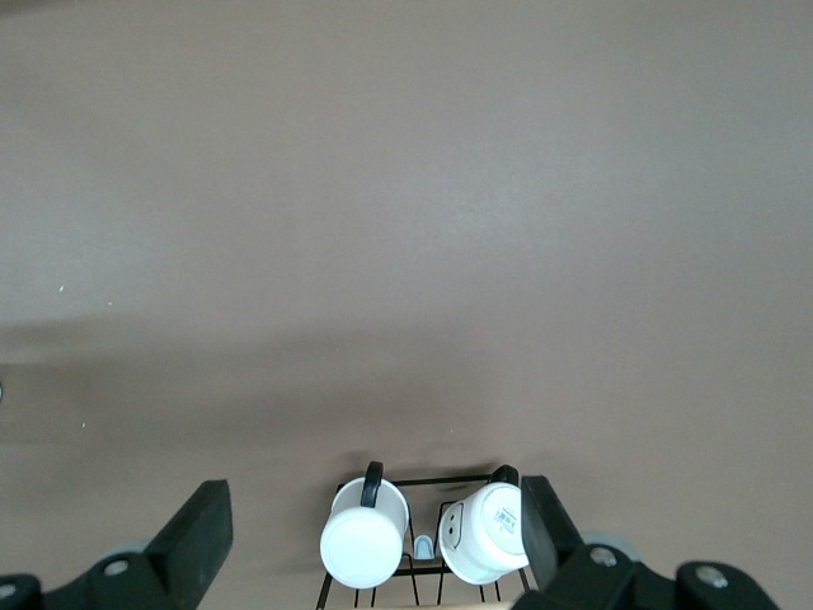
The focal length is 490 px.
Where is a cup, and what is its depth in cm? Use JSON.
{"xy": [365, 528], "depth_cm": 50.6}
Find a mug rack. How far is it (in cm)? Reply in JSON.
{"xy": [416, 575], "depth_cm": 61.2}
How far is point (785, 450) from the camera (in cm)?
64.5
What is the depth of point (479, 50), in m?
0.604
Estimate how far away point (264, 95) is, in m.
0.616
